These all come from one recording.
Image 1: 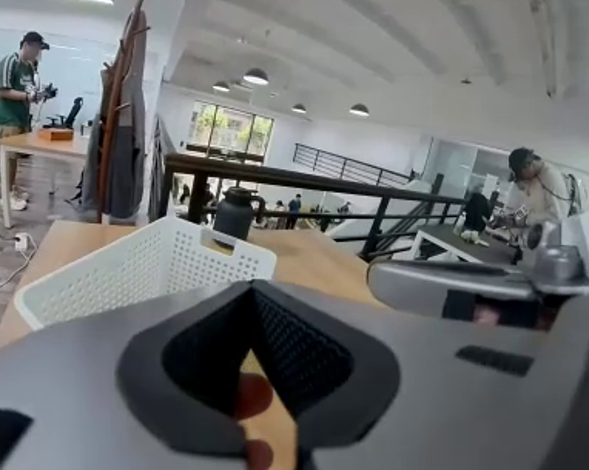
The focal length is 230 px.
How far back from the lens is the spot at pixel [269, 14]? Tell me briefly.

It's about 307.3 cm away.

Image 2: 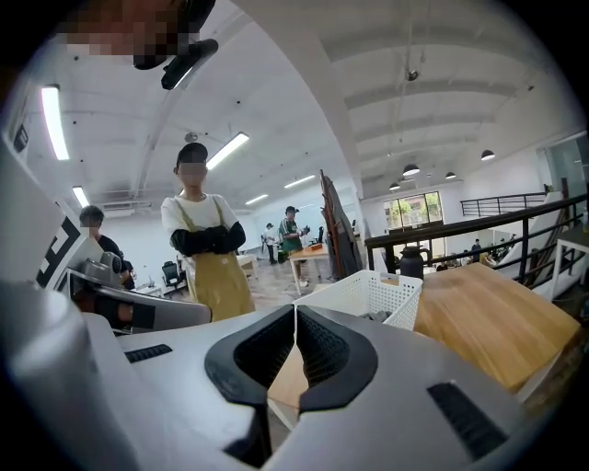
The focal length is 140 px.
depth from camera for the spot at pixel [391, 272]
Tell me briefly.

88.3 cm or so.

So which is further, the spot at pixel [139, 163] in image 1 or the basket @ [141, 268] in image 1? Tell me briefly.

The spot at pixel [139, 163] in image 1 sits farther back.

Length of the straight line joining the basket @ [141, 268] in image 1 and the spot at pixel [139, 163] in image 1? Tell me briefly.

Looks like 88.3 cm.

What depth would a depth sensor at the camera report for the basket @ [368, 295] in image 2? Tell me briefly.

I'd estimate 50.6 cm.

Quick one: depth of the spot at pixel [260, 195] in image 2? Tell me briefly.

Approximately 580.6 cm.

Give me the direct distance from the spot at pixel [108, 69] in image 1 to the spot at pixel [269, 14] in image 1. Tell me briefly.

Straight line: 418.6 cm.

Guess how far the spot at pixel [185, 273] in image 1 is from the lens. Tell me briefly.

Around 48.8 cm.

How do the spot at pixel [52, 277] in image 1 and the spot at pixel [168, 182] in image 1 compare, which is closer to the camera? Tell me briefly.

The spot at pixel [52, 277] in image 1 is the nearer one.

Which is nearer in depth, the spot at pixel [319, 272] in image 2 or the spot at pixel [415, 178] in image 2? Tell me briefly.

The closer one is the spot at pixel [319, 272] in image 2.

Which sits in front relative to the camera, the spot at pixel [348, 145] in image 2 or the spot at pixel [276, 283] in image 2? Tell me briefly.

The closer one is the spot at pixel [348, 145] in image 2.

